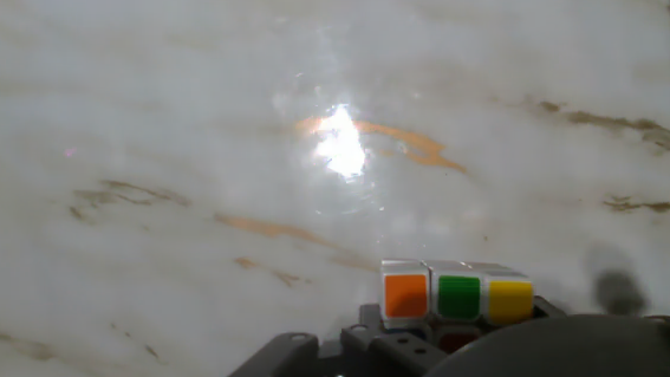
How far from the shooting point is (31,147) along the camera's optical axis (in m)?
0.336

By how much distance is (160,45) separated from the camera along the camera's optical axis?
33.5 cm

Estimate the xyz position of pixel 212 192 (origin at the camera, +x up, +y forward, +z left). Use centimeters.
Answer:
(-0.2, 32.8, 7.5)

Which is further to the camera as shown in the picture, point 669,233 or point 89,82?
point 89,82

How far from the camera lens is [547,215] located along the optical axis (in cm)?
31.6

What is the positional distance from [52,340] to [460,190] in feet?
0.857

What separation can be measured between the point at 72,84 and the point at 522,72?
275 millimetres

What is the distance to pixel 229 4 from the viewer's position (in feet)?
1.093

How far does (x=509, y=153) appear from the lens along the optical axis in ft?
1.047

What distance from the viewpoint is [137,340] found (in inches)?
12.87

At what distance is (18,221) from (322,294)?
19.0 cm

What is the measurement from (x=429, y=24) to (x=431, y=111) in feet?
0.176

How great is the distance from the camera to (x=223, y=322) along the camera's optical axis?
32.5 cm

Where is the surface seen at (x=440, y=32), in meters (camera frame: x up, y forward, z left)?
(0.095, 0.324, -0.064)

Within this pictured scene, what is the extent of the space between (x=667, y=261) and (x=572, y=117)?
102 millimetres

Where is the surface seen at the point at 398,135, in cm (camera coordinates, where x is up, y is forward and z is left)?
(3.2, 32.4, -3.9)

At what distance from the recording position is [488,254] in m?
0.318

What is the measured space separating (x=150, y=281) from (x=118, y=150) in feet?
0.269

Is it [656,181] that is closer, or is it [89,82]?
[656,181]

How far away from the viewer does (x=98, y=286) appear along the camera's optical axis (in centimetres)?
33.0
